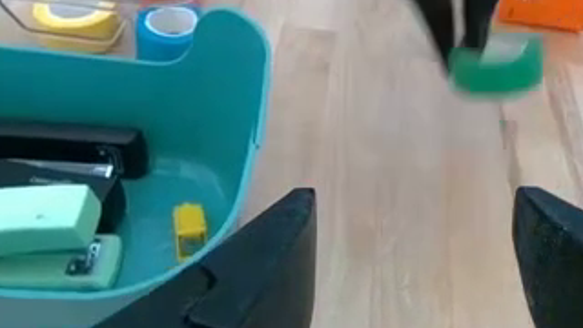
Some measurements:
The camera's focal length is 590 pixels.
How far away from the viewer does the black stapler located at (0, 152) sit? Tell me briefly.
It's roughly 365mm from the lens.
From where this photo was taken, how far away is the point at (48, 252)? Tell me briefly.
Around 322mm.
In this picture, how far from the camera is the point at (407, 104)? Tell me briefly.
Approximately 459mm.
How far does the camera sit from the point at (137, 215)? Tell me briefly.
It's 370mm away.
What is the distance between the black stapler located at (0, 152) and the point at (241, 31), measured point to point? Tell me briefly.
Straight line: 163mm.
